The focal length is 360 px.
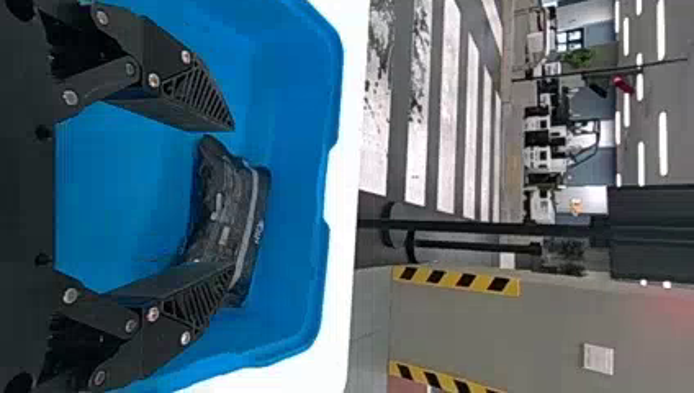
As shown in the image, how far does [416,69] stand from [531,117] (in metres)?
7.069

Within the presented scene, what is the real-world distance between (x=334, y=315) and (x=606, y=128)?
12.200 m

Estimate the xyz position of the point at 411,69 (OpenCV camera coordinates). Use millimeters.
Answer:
(455, -964, 2730)

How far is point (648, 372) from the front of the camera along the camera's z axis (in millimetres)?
1697

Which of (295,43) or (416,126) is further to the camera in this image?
(416,126)

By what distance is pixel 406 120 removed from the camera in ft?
8.715

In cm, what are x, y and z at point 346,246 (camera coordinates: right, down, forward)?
(-0.9, 7.6, 52.6)

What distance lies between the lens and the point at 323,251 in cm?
36.0

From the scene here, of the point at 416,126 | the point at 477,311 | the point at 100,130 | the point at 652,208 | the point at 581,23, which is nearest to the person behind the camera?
the point at 100,130

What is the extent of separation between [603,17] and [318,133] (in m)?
12.306

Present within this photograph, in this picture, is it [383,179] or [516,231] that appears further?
[383,179]

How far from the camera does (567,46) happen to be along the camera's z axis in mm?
9896

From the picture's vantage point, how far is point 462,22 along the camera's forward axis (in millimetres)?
4003

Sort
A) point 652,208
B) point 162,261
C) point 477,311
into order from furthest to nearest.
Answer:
point 477,311 > point 652,208 > point 162,261

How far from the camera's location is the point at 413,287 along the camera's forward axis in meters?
2.348

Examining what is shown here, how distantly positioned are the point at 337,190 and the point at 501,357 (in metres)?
1.988

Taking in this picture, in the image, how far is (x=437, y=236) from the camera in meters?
3.314

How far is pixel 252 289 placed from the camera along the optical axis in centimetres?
36.2

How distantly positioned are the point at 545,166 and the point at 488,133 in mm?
4518

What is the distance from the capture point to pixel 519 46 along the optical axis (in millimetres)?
7336

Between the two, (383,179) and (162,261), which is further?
(383,179)

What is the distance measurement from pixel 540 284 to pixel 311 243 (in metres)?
2.006

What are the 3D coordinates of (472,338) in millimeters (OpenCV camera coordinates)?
(716, 859, 2118)
